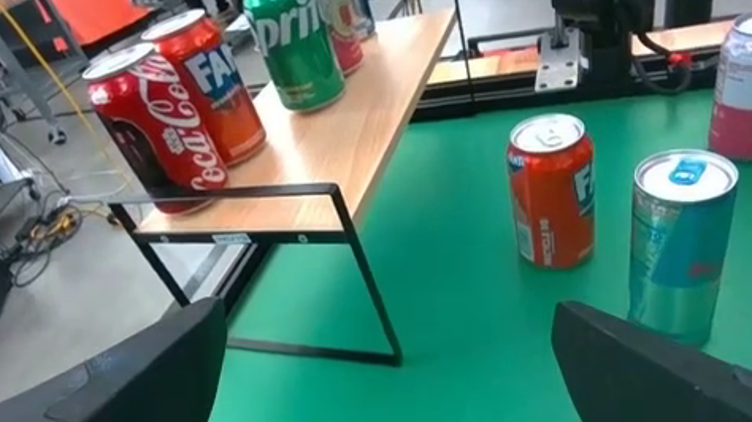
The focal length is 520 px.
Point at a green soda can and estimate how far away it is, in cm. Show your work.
Pixel: (281, 5)
Edge pixels: (259, 48), (326, 27)
Size in pixels = √((326 - 259)² + (48 - 27)²) = 70 px
Physical size ≈ 6.1 cm
Depth = focal length × physical size / size in pixels = 520 × 6.1 / 70 = 45.3 cm
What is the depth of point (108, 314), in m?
2.033
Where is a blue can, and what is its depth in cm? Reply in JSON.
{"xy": [686, 178], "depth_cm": 29.7}
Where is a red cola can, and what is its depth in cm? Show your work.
Pixel: (140, 94)
Edge pixels: (119, 147), (194, 102)
Size in pixels = √((194 - 119)² + (147 - 102)²) = 87 px
Physical size ≈ 6.2 cm
Depth = focal length × physical size / size in pixels = 520 × 6.2 / 87 = 37.1 cm
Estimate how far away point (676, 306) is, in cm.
33.2
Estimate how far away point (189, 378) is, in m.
0.087
